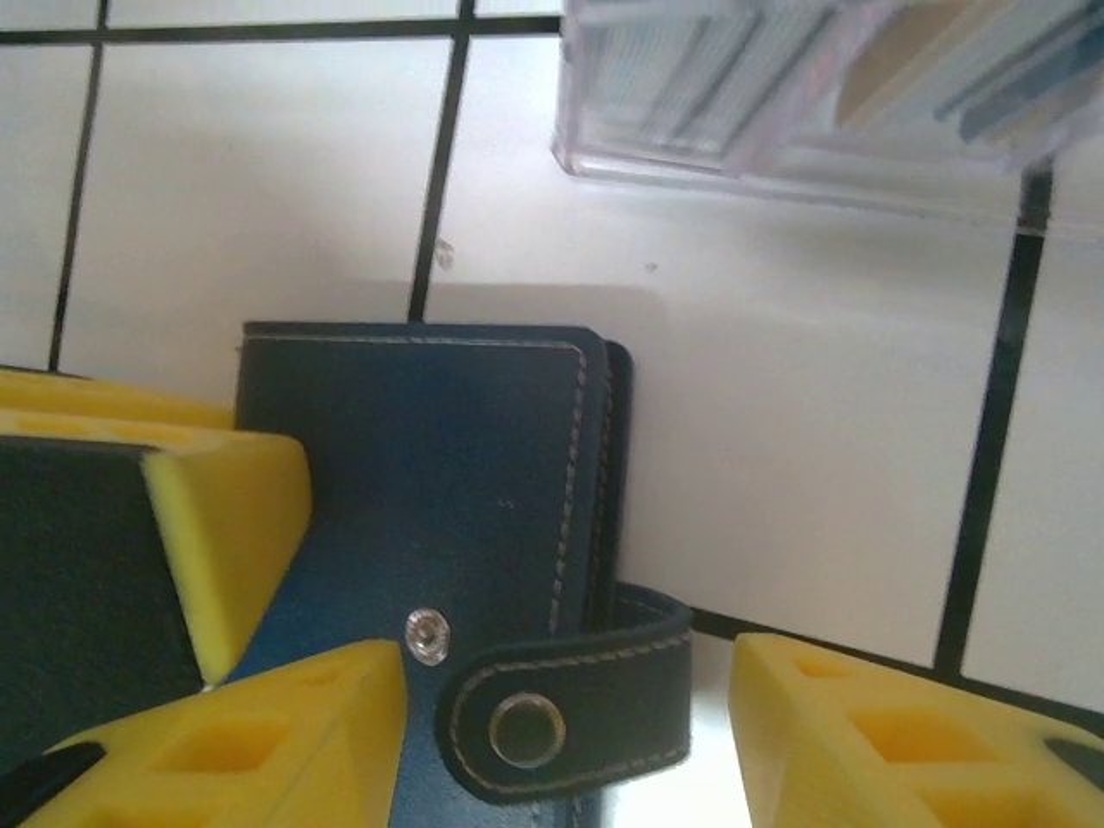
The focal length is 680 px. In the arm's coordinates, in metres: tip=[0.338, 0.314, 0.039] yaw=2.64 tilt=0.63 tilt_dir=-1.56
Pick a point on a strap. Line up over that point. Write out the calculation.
Strap: pixel (558, 716)
Spot straight below the gripper: (570, 669)
Offset right in the picture ≈ -0.002 m
Offset up in the picture ≈ -0.007 m
Picture right, in the arm's axes = (cos(yaw), sin(yaw)) = (cos(2.64), sin(2.64)) = (-0.877, 0.481)
Picture up, in the arm's axes = (-sin(yaw), cos(yaw)) = (-0.481, -0.877)
Move = offset right × picture right + offset up × picture up = -0.002 × (-0.877, 0.481) + (-0.007) × (-0.481, -0.877) = (0.005, 0.005) m
Goal = tip + move = (0.338, 0.314) + (0.005, 0.005) = (0.343, 0.319) m
Length of the move = √(0.005² + 0.005²) = 0.007 m
Lined up to begin with (within 0.02 m)? 0.007 < 0.02, so yes
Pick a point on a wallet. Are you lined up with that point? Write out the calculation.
Wallet: pixel (466, 447)
Spot straight below the gripper: (570, 669)
Offset right in the picture ≈ -0.020 m
Offset up in the picture ≈ 0.031 m
Picture right, in the arm's axes = (cos(yaw), sin(yaw)) = (cos(2.64), sin(2.64)) = (-0.877, 0.481)
Picture up, in the arm's axes = (-sin(yaw), cos(yaw)) = (-0.481, -0.877)
Move = offset right × picture right + offset up × picture up = -0.020 × (-0.877, 0.481) + 0.031 × (-0.481, -0.877) = (0.003, -0.037) m
Goal = tip + move = (0.338, 0.314) + (0.003, -0.037) = (0.341, 0.277) m
Length of the move = √(0.003² + (-0.037)²) = 0.037 m
Lined up (within 0.02 m)? 0.037 ≥ 0.02, so no
